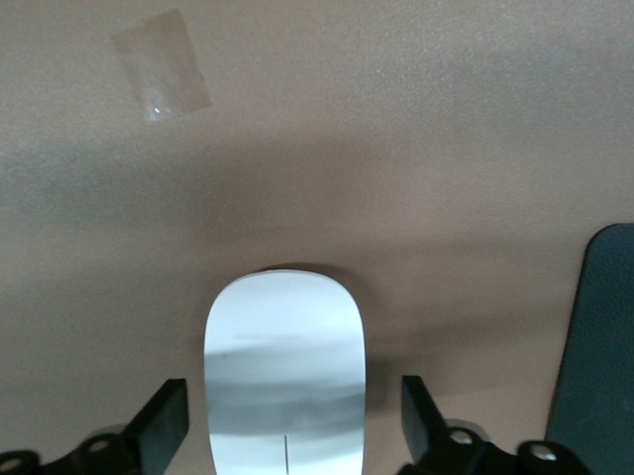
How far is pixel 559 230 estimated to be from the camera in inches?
5.58

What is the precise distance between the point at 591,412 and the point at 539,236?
86 millimetres

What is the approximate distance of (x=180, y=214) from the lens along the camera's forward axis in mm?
139

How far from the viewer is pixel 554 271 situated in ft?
0.480

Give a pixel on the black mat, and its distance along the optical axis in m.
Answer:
(604, 356), 0.157 m

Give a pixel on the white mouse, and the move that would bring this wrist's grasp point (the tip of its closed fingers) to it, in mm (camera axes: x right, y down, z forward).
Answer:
(285, 376), offset (-2, -13, -24)

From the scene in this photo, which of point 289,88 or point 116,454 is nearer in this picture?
point 116,454

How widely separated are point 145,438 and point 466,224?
12.9cm

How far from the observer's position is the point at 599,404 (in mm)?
163

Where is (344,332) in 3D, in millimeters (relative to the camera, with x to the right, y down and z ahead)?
(9, 33, 141)

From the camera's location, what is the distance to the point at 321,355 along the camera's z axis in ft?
0.461

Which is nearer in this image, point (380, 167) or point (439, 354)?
point (380, 167)

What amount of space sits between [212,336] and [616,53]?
0.549ft

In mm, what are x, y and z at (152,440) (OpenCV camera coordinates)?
(-53, 63, 121)

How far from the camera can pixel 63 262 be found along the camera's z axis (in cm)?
14.4

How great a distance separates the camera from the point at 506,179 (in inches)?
5.37

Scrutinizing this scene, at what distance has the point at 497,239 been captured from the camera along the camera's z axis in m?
0.143

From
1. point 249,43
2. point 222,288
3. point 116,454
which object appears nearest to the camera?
point 116,454

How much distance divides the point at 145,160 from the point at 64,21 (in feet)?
0.157
